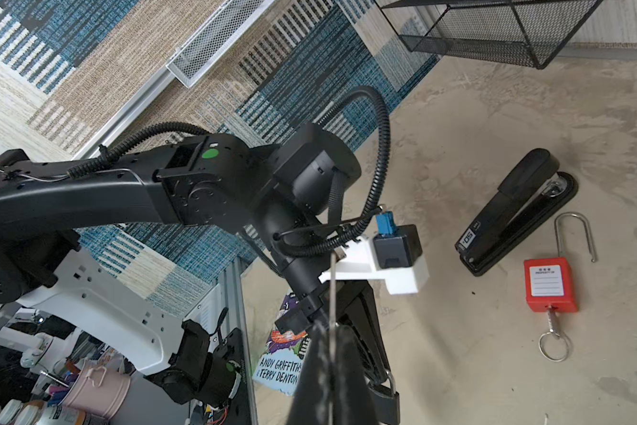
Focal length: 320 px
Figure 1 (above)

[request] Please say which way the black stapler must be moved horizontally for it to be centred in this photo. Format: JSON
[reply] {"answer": "left"}
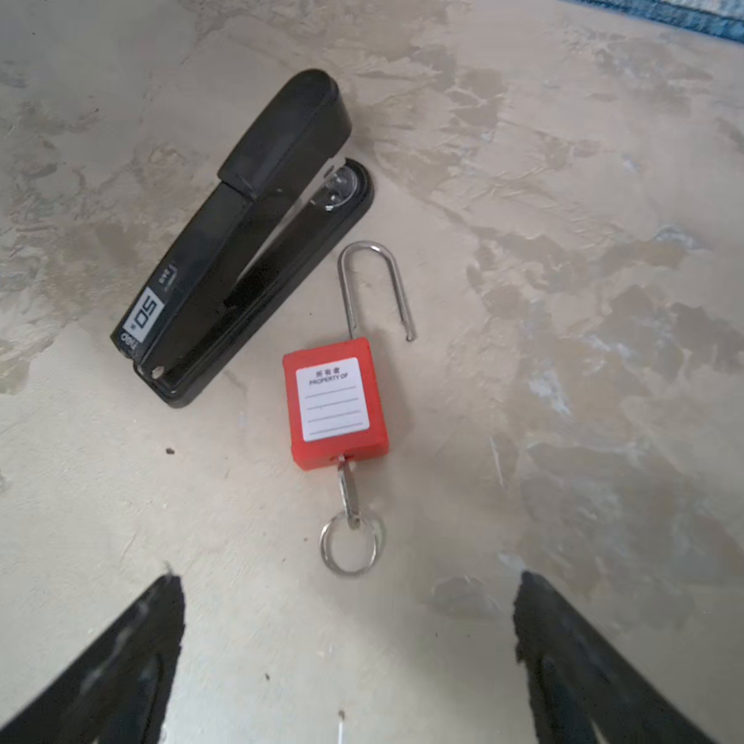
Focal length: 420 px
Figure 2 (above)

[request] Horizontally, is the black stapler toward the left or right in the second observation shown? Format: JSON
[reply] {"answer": "left"}
